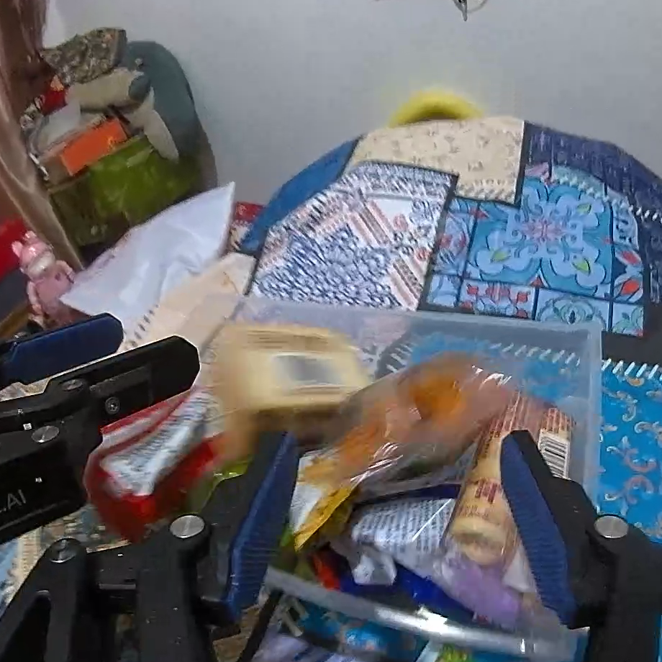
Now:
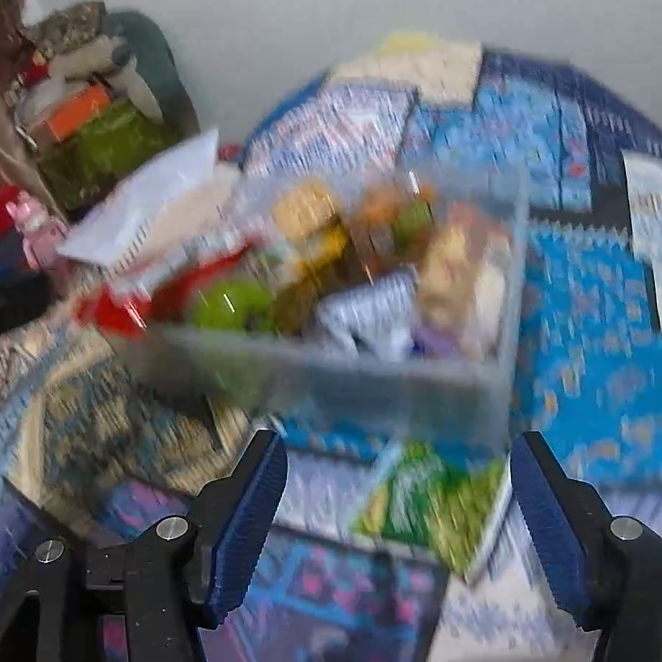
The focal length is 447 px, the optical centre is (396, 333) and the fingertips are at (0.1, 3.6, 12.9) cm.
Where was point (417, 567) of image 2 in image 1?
out of view
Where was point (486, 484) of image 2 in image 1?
out of view
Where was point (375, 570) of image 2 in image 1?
out of view
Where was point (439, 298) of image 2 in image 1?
[480, 537]
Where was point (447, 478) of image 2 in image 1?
out of view
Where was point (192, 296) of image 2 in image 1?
[198, 484]
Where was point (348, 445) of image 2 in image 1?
[380, 645]
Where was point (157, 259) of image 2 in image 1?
[156, 431]
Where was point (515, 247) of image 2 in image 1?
[576, 431]
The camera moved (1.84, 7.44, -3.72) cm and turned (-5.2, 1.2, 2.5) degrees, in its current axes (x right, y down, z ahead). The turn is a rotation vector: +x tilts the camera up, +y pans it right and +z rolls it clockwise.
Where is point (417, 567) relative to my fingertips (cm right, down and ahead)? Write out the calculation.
Same point in image 1: out of view, so can't triangulate
Depth by eye: about 17.8 cm
Right of the camera: about 1.0 cm
Down from the camera: about 10.3 cm
From the fingertips = (right, down, depth) - fingertips = (1.0, 10.3, 17.8) - (0.1, 3.6, 12.9) = (0.9, 6.7, 4.9) cm
Between the fingers? no
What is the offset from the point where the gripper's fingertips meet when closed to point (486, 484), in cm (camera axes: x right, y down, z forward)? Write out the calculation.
Same point in image 1: out of view, so can't triangulate
Depth by eye: about 18.1 cm
Right of the camera: about 3.9 cm
Down from the camera: about 6.5 cm
From the fingertips = (right, down, depth) - fingertips = (3.9, 6.5, 18.1) - (0.1, 3.6, 12.9) = (3.8, 2.9, 5.2) cm
Between the fingers? no
